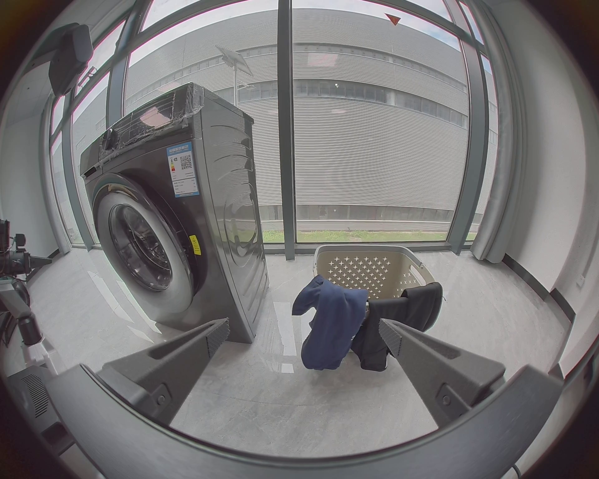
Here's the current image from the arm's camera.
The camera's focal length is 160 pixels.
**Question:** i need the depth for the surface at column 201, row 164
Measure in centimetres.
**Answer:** About 28.0 cm.

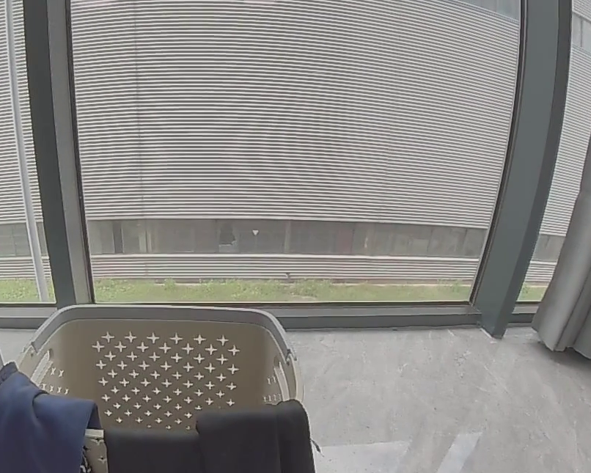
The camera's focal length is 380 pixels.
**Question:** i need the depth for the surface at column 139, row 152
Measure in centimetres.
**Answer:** About 103.7 cm.

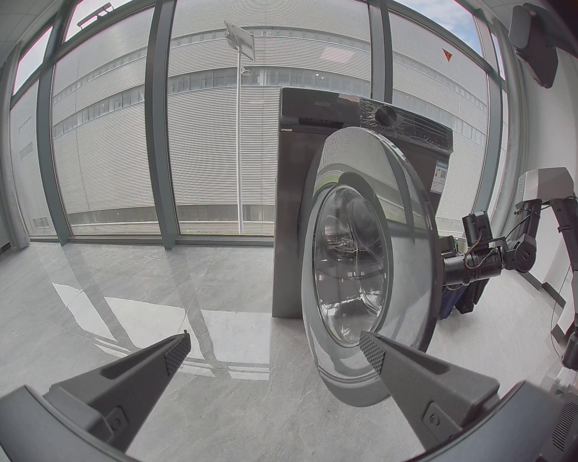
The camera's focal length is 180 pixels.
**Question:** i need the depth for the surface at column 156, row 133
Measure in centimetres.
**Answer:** About 90.3 cm.

